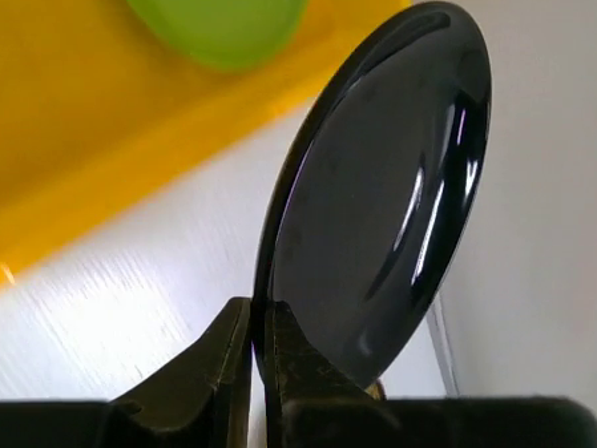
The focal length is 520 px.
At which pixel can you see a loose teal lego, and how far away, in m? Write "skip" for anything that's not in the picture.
skip

Give a pixel on the black plate, and its distance along the optical axis in m. Write "skip" for anything that's not in the picture.
column 382, row 193, 0.17 meters

From the spot at pixel column 261, row 8, how far is the spot at pixel column 238, row 239? Answer in m. Round it.
0.15 meters

